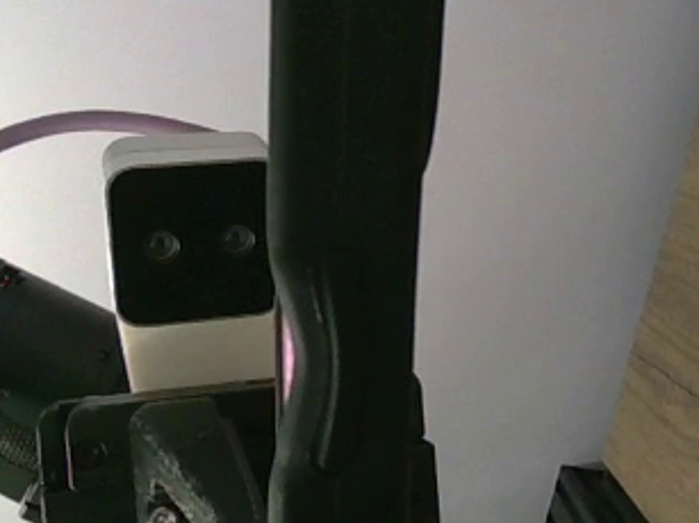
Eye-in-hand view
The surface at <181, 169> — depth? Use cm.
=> 20.5 cm
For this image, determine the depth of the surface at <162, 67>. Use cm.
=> 60.4 cm
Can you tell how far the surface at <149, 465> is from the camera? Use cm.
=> 19.4 cm
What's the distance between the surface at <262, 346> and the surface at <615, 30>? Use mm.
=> 503 mm
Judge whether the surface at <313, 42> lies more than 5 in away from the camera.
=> No
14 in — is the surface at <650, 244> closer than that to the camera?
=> No
